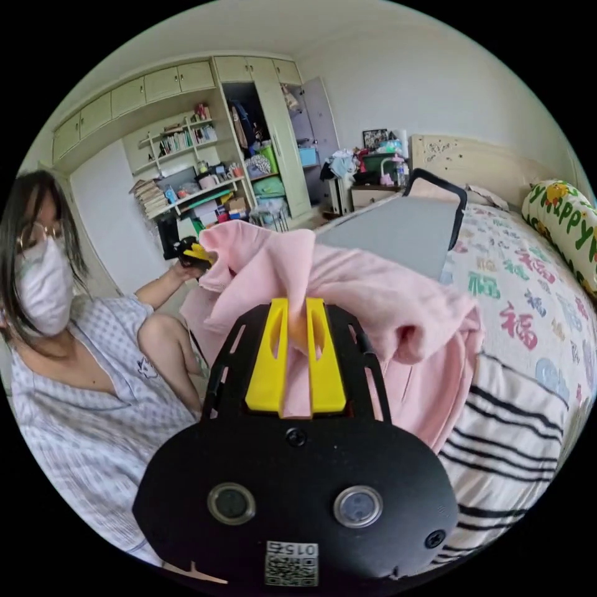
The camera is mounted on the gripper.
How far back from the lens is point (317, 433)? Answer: The camera is 4.5 cm from point (317, 433).
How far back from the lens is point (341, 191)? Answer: The camera is 192.1 cm from point (341, 191).
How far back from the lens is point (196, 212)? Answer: The camera is 191.8 cm from point (196, 212).
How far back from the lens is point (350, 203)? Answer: The camera is 194.7 cm from point (350, 203).
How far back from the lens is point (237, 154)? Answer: The camera is 167.6 cm from point (237, 154).
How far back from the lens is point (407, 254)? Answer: The camera is 41.7 cm from point (407, 254).
